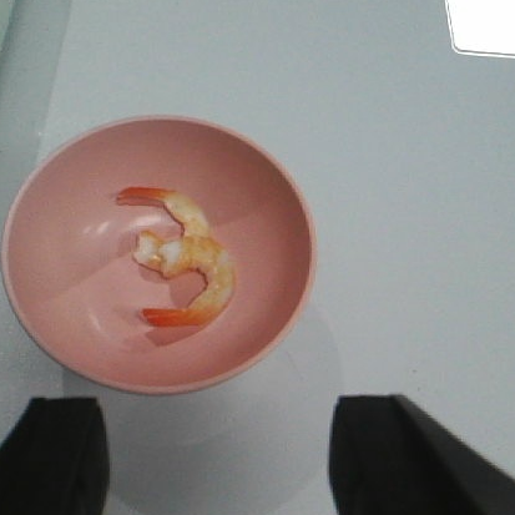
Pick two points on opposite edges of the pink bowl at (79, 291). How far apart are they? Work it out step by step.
Actual span ≈ 13.5 cm
Opposite edges: (1, 255), (314, 255)
Span in the image = 314 - 1 = 313 px
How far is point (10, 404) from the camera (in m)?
0.294
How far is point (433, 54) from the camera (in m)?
0.407
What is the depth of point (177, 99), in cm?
38.1
